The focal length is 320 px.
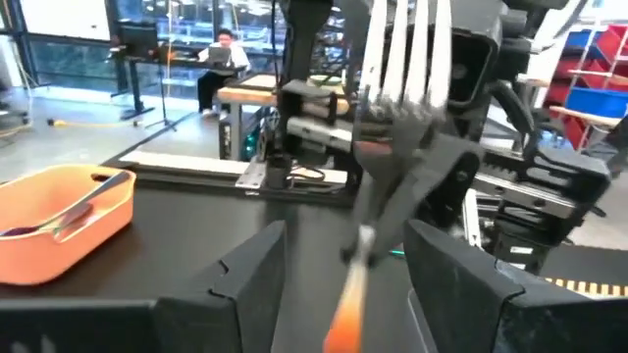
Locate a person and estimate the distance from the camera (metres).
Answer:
[207,86], 3.631 metres

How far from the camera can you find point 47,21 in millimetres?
3863

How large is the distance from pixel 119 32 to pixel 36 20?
1371 millimetres

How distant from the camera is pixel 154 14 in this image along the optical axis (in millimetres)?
3886

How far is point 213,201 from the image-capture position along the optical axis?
611 mm

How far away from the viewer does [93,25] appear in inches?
153.79

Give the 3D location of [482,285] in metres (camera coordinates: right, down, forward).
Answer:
(0.033, 0.021, 0.064)

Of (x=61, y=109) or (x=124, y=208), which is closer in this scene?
(x=124, y=208)

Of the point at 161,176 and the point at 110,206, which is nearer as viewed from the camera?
the point at 110,206

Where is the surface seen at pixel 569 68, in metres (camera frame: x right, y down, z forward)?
(2.851, -1.263, 3.552)

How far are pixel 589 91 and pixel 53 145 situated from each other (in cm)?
496.5

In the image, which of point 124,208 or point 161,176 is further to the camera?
point 161,176

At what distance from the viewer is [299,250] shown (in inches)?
19.54

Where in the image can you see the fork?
(399, 67)

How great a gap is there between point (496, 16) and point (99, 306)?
189 millimetres

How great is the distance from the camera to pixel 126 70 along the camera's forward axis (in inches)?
160.96

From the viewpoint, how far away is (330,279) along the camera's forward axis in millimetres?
440

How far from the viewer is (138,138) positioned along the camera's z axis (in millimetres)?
3232

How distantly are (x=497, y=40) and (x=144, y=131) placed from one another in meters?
3.847
